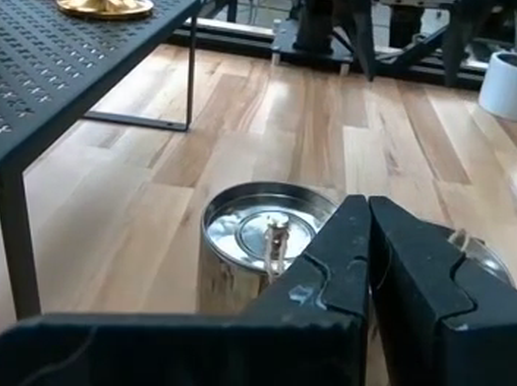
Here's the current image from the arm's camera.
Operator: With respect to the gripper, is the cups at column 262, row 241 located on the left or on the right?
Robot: With the gripper as reference, the cups at column 262, row 241 sits to the left.
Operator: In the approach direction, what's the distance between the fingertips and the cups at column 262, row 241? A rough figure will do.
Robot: Ignoring sideways offset, the cups at column 262, row 241 is ahead of the fingertips along the gripper's axis by 10 cm.
